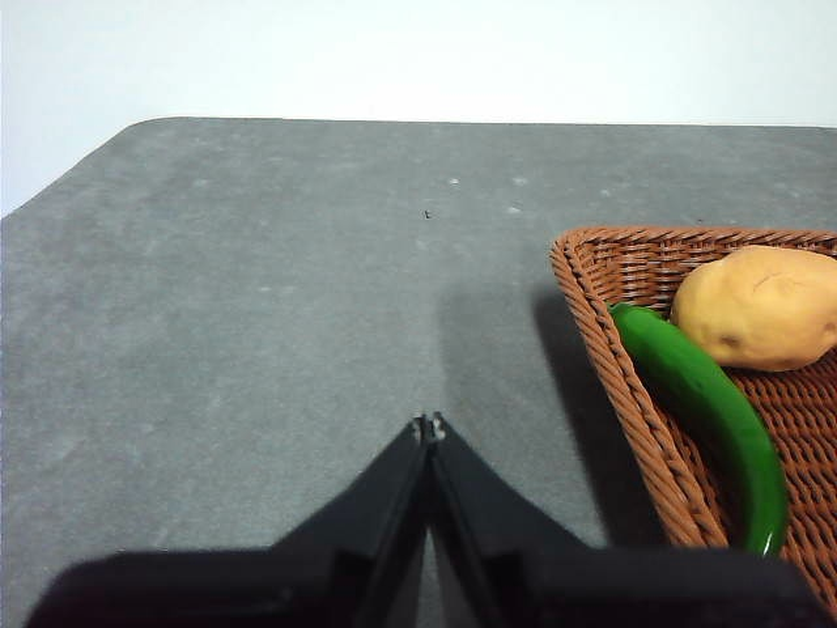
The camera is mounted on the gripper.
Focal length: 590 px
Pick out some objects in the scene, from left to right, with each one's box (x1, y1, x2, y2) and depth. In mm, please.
1. brown wicker basket: [551, 226, 837, 616]; 342 mm
2. green cucumber: [609, 304, 787, 555]; 272 mm
3. yellow potato: [671, 246, 837, 372]; 282 mm

